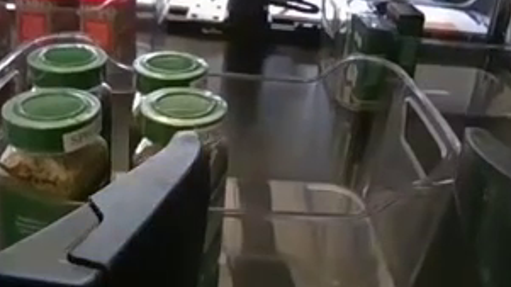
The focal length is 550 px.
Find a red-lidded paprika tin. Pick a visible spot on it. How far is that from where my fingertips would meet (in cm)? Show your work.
Where the fingertips would meet: at (331, 160), depth ~ 11.0 cm
Red-lidded paprika tin: at (107, 0), depth ~ 54.2 cm
Forward = object depth - fingertip depth = 54.2 - 11.0 = 43.2 cm
Right of the fingertips ~ -18.0 cm
Down from the fingertips ~ -8.2 cm
Straight-line distance = sqrt(forward**2 + right**2 + down**2) = sqrt(43.2**2 + (-18.0)**2 + (-8.2)**2) = 47.5 cm
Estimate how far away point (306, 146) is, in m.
0.409
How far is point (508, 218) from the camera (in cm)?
8.5
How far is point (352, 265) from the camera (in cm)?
27.3
